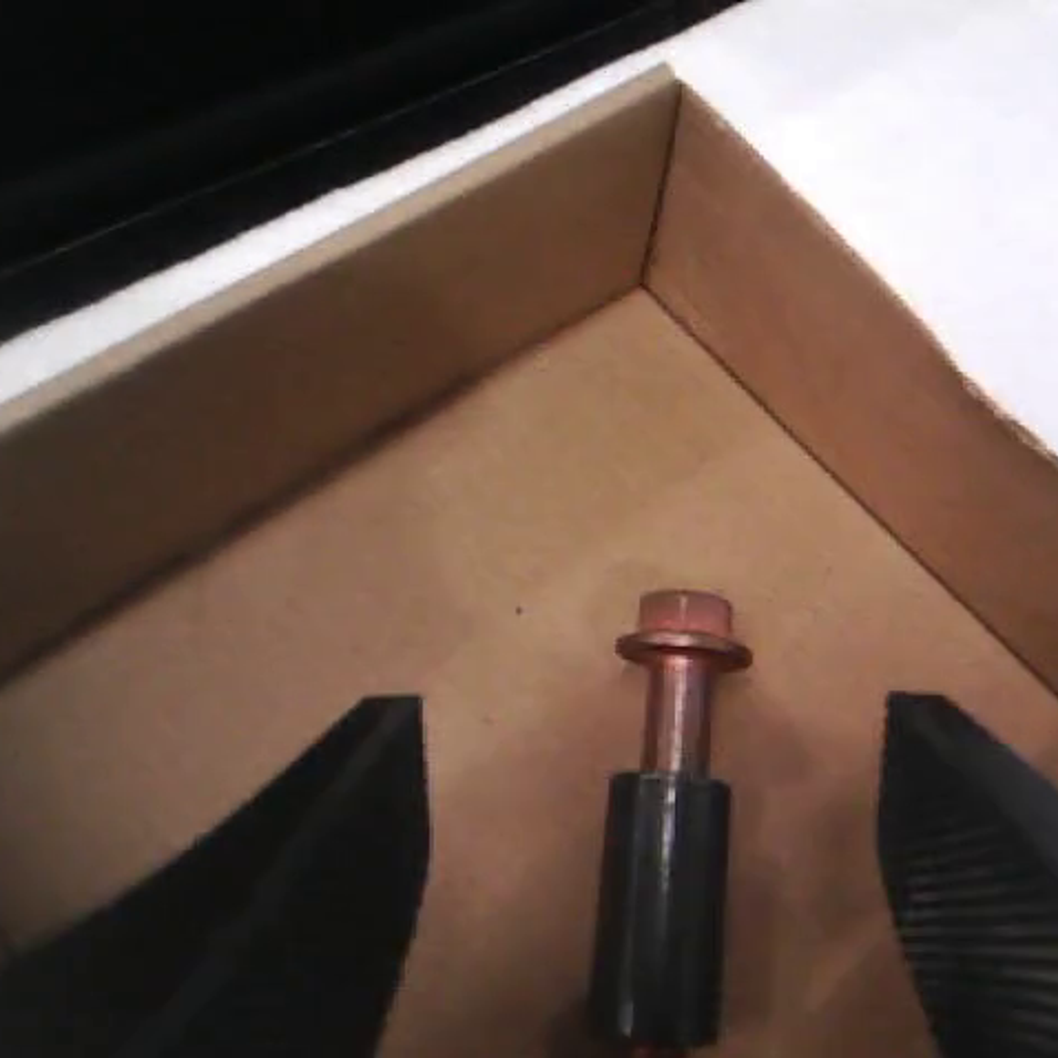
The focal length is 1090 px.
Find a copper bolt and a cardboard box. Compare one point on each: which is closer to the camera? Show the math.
Copper bolt: pixel (687, 642), depth ≈ 16.3 cm
Cardboard box: pixel (598, 375), depth ≈ 19.3 cm
Depths: 16.3 < 19.3
Answer: copper bolt
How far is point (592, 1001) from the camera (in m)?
0.147
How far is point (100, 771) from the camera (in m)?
0.153
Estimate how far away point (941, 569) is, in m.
0.189
